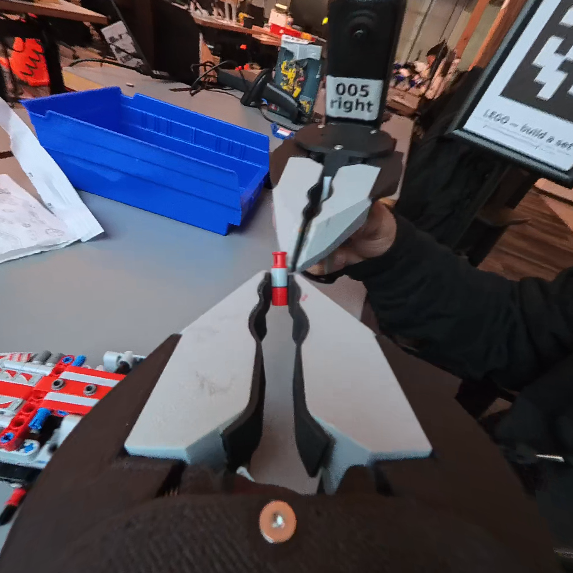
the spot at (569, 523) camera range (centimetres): 21.0
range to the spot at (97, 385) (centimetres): 15.6
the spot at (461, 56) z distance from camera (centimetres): 510.9
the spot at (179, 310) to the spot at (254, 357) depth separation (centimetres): 24.8
